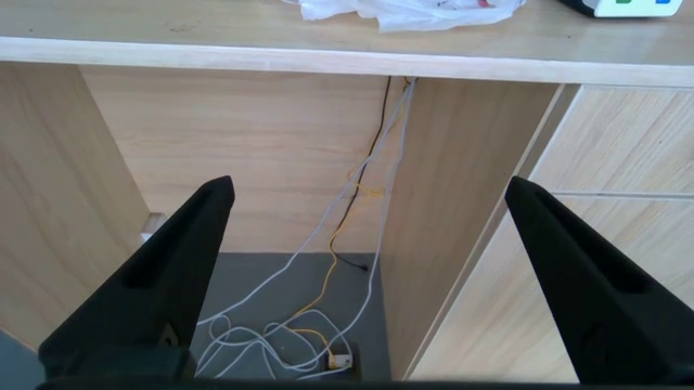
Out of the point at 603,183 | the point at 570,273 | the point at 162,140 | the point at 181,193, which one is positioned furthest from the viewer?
the point at 181,193

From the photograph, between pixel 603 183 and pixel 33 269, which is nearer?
pixel 603 183

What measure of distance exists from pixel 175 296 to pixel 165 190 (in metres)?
1.10

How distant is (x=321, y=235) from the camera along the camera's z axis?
1.23m

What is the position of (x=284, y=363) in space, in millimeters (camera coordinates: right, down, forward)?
(-184, 477, 1064)

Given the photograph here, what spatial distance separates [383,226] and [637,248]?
0.76m

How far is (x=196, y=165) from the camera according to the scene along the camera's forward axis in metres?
1.00

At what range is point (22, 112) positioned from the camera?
0.66m

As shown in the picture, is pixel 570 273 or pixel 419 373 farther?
pixel 419 373

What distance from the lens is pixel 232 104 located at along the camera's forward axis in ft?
2.83

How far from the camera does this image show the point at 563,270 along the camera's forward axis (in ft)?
0.32

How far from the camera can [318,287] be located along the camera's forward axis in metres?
1.21

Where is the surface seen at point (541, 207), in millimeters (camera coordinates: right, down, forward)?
(61, 1, 113)

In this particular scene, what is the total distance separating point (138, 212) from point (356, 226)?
65.9 centimetres

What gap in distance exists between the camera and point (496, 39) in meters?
0.28

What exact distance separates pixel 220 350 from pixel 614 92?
3.712 feet

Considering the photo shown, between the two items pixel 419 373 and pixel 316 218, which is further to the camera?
pixel 316 218

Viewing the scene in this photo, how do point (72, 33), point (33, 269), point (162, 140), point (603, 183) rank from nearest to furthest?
1. point (72, 33)
2. point (603, 183)
3. point (33, 269)
4. point (162, 140)

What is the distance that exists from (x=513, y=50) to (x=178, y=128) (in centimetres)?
85.1

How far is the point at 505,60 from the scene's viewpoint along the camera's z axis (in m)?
0.26

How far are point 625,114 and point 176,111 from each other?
0.88 meters

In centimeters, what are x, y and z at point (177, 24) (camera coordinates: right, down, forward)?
(-12.8, -13.5, 26.8)

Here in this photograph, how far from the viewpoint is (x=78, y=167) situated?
80.7cm
